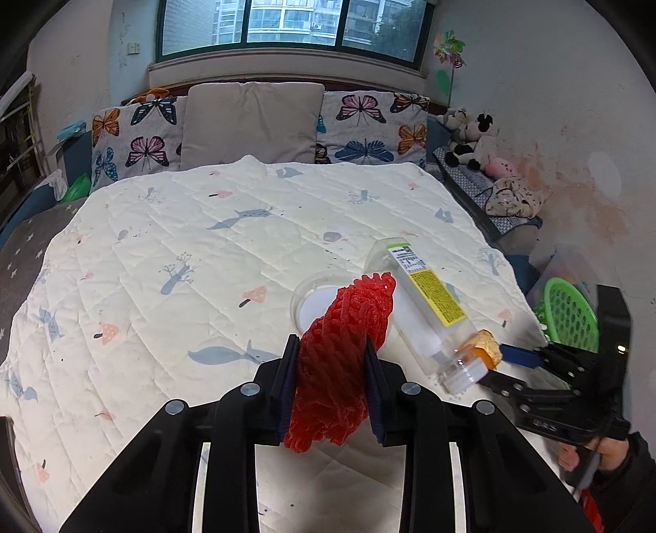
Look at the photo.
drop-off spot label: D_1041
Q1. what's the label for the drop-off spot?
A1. the drop-off spot's label is D_1041.

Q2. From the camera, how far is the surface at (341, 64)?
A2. 127.8 cm

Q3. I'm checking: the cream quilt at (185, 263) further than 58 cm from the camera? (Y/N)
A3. N

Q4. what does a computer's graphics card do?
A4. it does the work of drawing images and video for the screen.

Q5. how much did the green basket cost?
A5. can't tell from a photo

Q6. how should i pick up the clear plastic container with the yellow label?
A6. grip it gently by its sides so the thin plastic doesn't get crushed.

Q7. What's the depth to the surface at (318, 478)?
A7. 14.3 cm

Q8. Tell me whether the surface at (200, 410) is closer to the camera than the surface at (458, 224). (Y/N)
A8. Y

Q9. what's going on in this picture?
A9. a black gripper holds a red, bumpy-textured item over a bed with a pale patterned cover, with clear plastic containers on it and cushions and stuffed toys further back.

